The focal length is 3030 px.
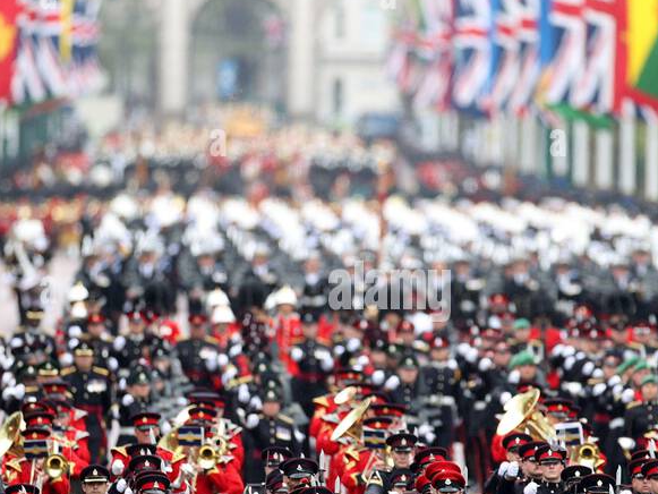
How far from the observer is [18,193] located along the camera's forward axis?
6848 cm

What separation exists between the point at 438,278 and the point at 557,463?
23305mm

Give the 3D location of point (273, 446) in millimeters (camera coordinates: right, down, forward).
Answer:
(-398, 1431, 21681)

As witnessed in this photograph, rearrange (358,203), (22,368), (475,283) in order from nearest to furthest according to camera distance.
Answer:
(22,368)
(475,283)
(358,203)

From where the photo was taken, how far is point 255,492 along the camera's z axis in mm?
19847

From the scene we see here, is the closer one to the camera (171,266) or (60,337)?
(60,337)

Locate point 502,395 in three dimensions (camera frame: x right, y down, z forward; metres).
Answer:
(1.58, 1.36, 27.57)

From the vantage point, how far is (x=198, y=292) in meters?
41.5

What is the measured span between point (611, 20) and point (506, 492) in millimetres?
34305

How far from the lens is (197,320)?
3278 cm

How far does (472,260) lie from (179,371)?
16.6 m

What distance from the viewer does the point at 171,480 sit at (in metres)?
20.3

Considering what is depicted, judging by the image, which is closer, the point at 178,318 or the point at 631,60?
the point at 178,318

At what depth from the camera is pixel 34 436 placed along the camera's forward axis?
21576 mm

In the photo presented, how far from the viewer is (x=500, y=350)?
95.3ft

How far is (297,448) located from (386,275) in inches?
776

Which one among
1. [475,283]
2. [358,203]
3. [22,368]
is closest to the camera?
[22,368]

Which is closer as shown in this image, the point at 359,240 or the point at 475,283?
the point at 475,283

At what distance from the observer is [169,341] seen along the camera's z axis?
31.1m

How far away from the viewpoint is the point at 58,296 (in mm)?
48471

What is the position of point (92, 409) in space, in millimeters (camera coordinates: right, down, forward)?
(-2130, 1463, 27281)

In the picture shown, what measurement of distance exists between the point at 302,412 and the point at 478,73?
47.3m

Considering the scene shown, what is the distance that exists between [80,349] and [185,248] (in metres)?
17.9
